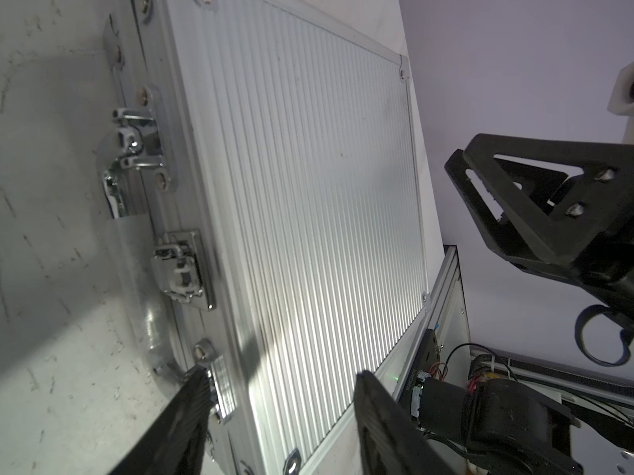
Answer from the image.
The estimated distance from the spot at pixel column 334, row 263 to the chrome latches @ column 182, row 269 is 7.3 centimetres.
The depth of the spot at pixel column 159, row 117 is 8.5 centimetres.
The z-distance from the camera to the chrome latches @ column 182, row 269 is 8.9 centimetres.
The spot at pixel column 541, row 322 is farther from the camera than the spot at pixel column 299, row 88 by 47.1 centimetres.
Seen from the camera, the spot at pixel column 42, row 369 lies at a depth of 9.6 centimetres.
